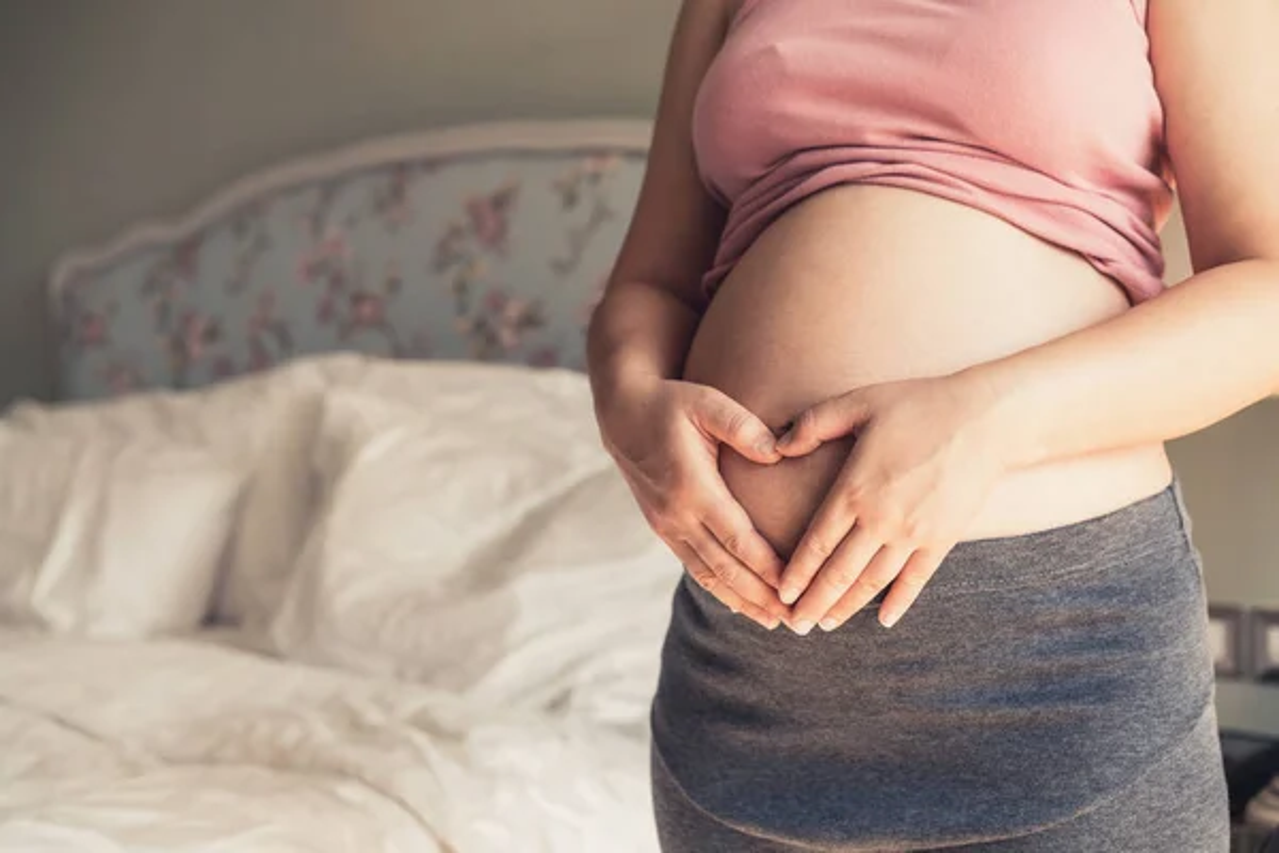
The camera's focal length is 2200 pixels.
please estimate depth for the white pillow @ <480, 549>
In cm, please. ~348 cm.
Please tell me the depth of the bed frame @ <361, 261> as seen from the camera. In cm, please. ~447 cm.
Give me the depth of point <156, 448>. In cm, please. ~409 cm.
